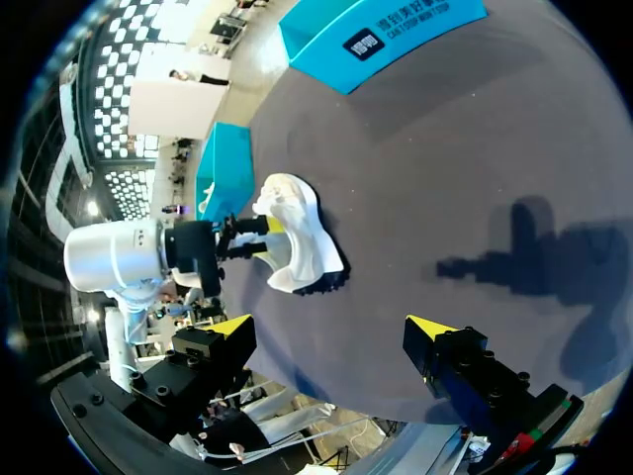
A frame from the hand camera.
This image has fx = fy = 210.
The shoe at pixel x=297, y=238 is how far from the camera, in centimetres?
The depth is 33.7 centimetres.
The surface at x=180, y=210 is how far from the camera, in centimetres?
The depth is 639.2 centimetres.
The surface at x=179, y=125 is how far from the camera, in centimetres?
The depth is 427.9 centimetres.
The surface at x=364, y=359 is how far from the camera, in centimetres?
The depth is 34.5 centimetres.
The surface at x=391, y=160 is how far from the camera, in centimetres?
The depth is 29.3 centimetres.
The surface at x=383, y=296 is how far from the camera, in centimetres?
The depth is 31.6 centimetres.
